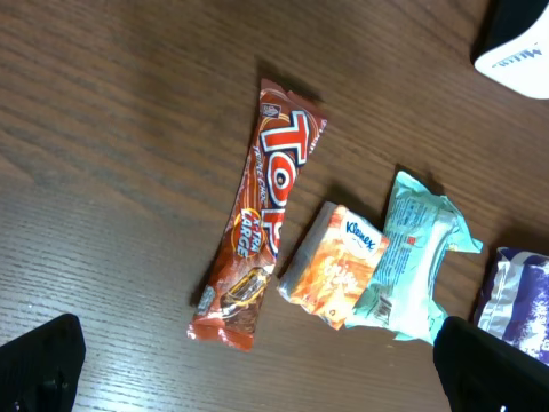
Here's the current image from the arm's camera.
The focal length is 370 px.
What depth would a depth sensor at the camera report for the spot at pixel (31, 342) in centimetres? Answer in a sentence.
The spot at pixel (31, 342) lies at roughly 7.6 cm from the camera.

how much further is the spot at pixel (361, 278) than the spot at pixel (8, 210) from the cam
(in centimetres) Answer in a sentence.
Compared with the spot at pixel (8, 210), the spot at pixel (361, 278) is farther from the lens by 4.6 cm.

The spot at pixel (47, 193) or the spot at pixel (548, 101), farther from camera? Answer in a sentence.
Between the spot at pixel (47, 193) and the spot at pixel (548, 101), the greater distance from the camera belongs to the spot at pixel (548, 101).

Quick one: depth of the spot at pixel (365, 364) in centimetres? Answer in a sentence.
The depth at the spot at pixel (365, 364) is 31.1 cm.

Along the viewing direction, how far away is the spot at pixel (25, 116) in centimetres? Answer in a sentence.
The camera is separated from the spot at pixel (25, 116) by 20.6 cm.

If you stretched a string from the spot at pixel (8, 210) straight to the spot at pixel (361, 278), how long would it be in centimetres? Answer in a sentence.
In the real scene, the spot at pixel (8, 210) and the spot at pixel (361, 278) are separated by 22.5 cm, point to point.

